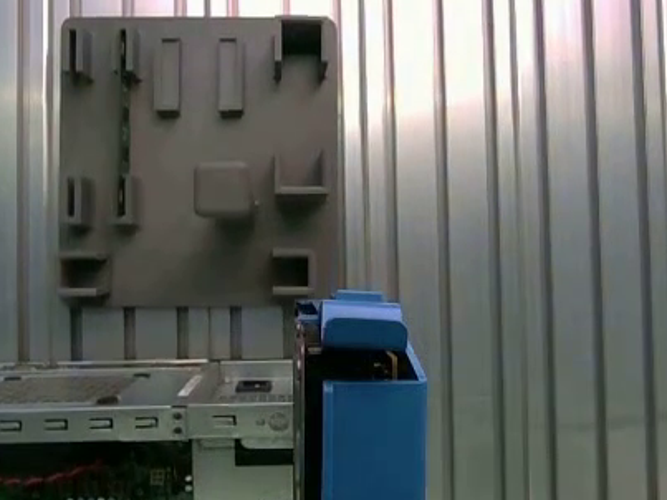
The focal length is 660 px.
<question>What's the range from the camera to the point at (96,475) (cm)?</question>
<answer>45.5 centimetres.</answer>
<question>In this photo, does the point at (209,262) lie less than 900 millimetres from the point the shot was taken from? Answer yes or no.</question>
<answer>Yes.</answer>
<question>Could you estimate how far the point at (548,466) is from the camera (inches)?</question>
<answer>19.8 inches.</answer>
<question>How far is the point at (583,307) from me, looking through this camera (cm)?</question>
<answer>51.1 centimetres.</answer>
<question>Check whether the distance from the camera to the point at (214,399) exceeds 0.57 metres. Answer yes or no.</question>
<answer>No.</answer>
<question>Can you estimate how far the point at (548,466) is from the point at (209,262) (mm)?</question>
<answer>301 millimetres.</answer>
